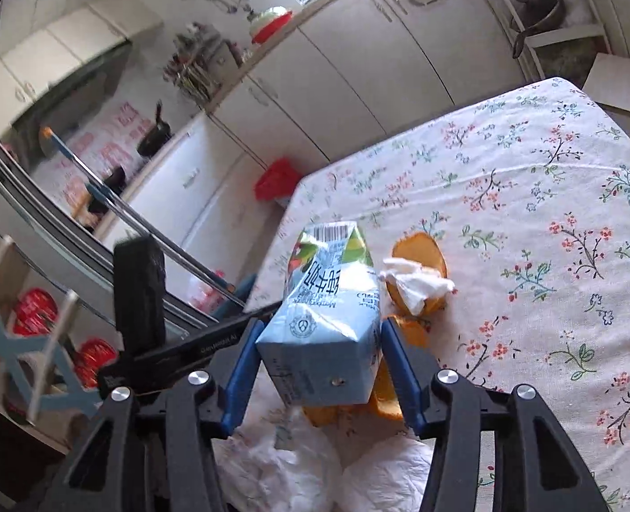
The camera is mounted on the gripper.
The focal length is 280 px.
<question>What's the as-the-crow-flies distance from the crumpled white tissue near (417, 284) to the spot at (475, 219)?
[A] 9.1cm
[B] 5.8cm</question>
<answer>[A]</answer>
<question>Please identify which of the spot at (430, 72) and the carton near (323, 316) is nearest the camera.
[A] the carton near (323, 316)
[B] the spot at (430, 72)</question>
<answer>[A]</answer>
<question>How far would I have to move to get from the spot at (430, 72) to the white plastic bag near (305, 476) in a straight line?
[A] 125.9cm
[B] 70.3cm</question>
<answer>[A]</answer>
